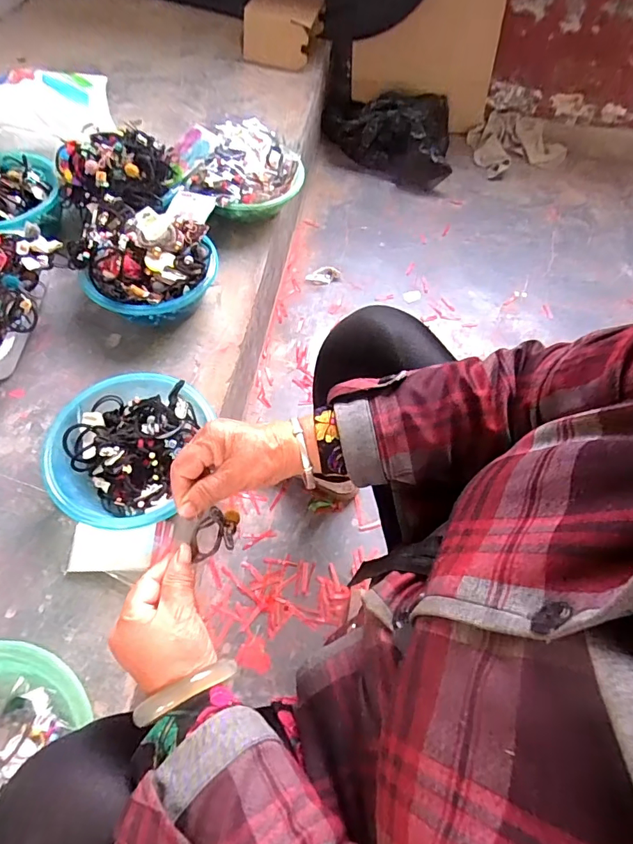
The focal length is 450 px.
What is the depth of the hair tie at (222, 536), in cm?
41.3
